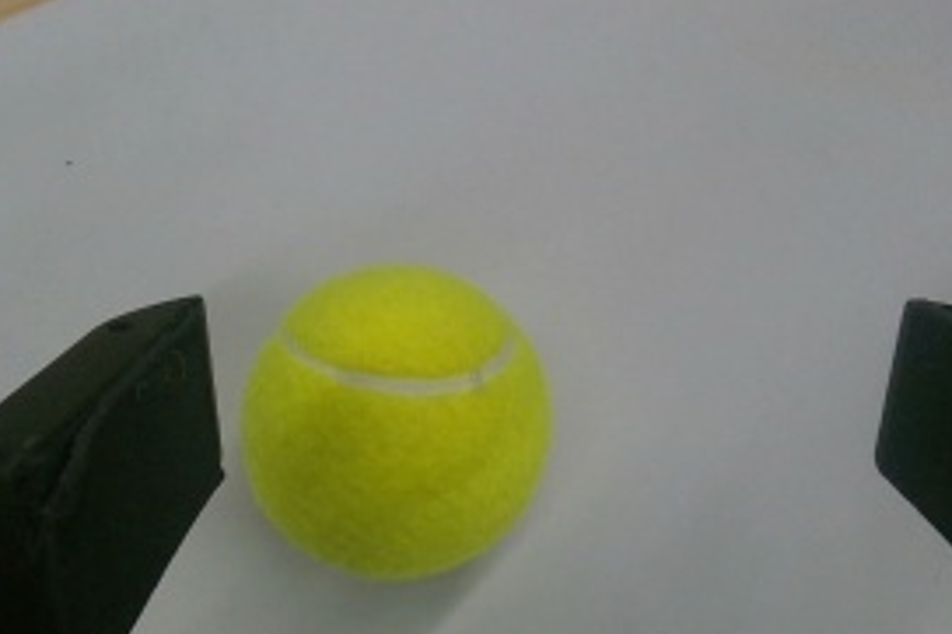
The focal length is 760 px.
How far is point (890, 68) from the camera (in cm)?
31.1
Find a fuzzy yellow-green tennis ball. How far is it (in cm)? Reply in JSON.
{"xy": [393, 401], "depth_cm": 13.6}
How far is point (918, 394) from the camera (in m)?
0.09
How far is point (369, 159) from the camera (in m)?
0.23
